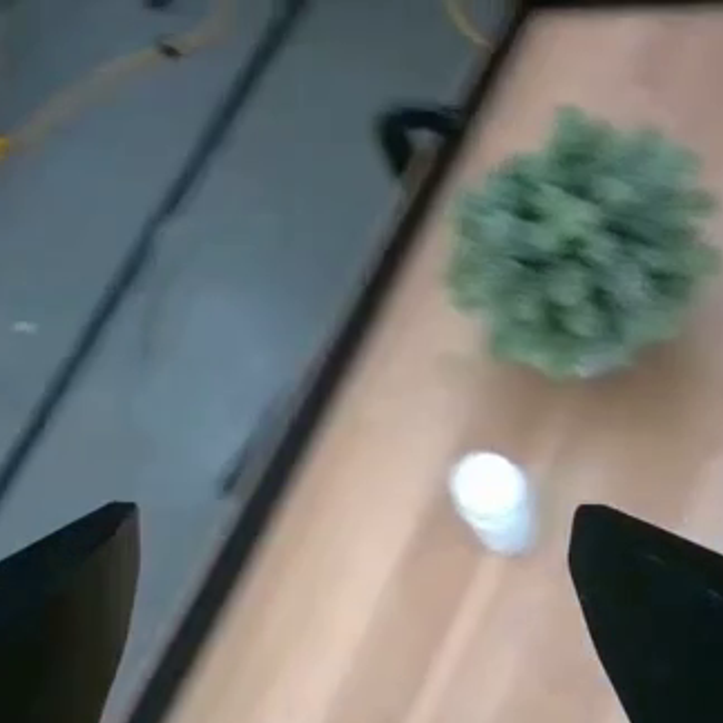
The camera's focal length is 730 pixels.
(1) What forward advance puts the fingertips level with the green plant at pixel <583, 259>, in cm? Use a full sentence.
Solution: The green plant at pixel <583, 259> lies ahead of the gripper tips, along the gripper axis, by 28.5 centimeters.
(2) is the green plant at pixel <583, 259> left of the jaws
Solution: no
